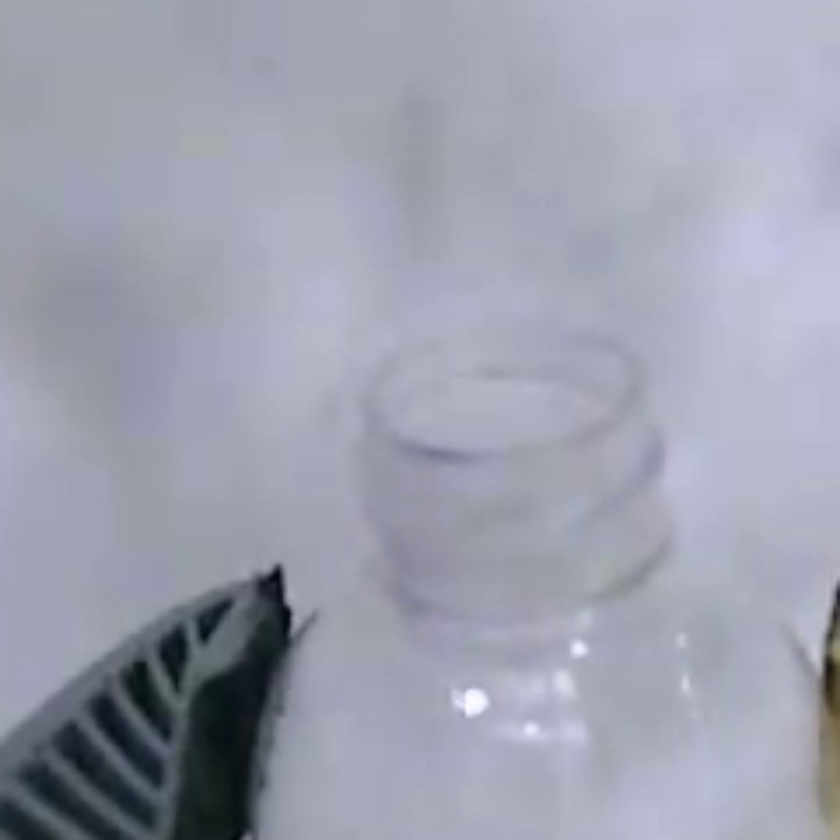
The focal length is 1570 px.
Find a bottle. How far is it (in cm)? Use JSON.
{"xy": [537, 827], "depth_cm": 12.2}
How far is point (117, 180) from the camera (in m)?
0.132
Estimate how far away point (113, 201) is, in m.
0.132
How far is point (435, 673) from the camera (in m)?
0.124
